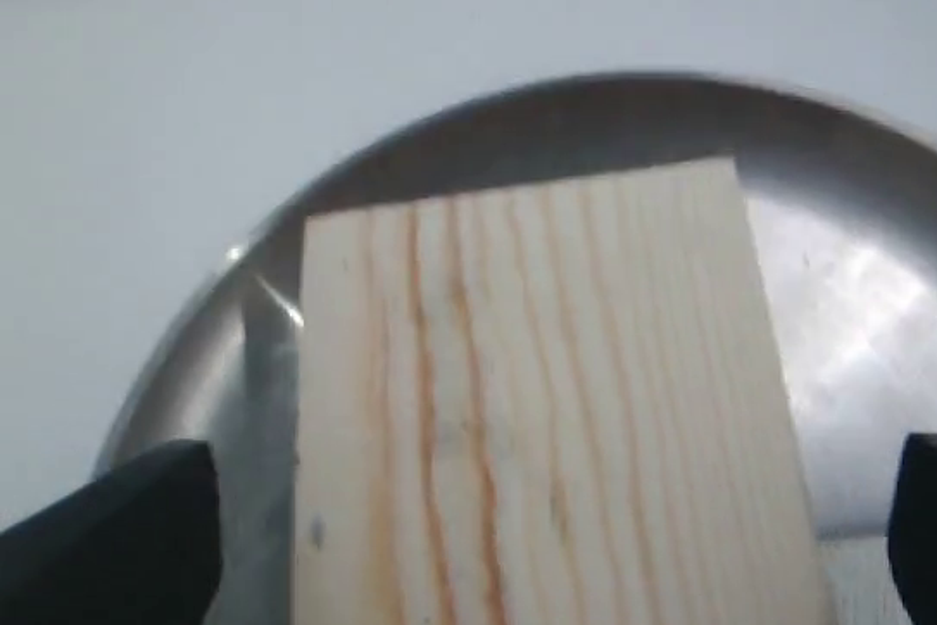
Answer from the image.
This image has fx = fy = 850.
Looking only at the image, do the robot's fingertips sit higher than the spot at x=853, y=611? Yes.
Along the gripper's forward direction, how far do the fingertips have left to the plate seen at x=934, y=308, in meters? Approx. 0.102 meters.
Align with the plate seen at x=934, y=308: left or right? It's right for the plate seen at x=934, y=308.
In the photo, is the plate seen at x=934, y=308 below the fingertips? No.
